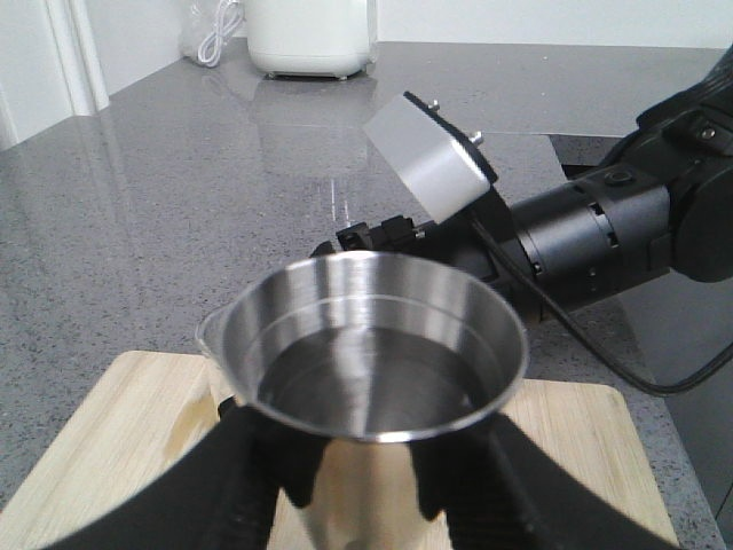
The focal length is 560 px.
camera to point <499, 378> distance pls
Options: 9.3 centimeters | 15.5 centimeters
9.3 centimeters
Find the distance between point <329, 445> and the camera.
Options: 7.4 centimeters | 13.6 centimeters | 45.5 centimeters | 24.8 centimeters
7.4 centimeters
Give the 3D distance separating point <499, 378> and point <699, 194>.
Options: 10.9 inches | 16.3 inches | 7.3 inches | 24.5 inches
7.3 inches
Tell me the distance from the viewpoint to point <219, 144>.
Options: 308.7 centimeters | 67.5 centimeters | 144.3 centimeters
67.5 centimeters
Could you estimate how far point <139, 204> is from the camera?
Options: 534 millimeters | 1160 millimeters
534 millimeters
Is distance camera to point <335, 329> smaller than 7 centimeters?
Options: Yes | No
No
